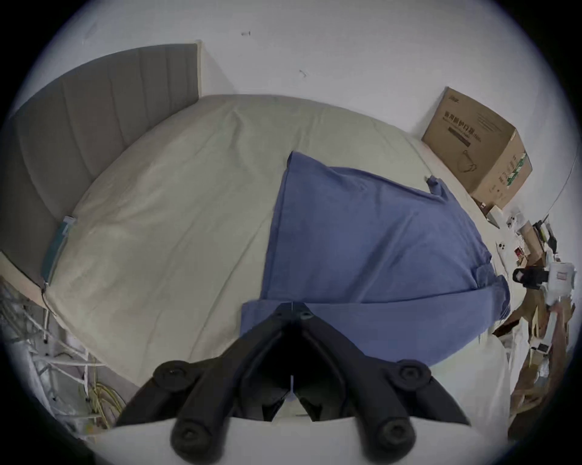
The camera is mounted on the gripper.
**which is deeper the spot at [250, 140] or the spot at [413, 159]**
The spot at [413, 159]

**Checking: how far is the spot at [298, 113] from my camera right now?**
22.2 inches

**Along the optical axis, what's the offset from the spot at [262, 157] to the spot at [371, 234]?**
-3.2 inches

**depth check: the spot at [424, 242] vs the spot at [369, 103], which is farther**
The spot at [369, 103]

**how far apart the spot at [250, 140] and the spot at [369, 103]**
34.7 inches

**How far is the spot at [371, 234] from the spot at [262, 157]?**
10.3 inches

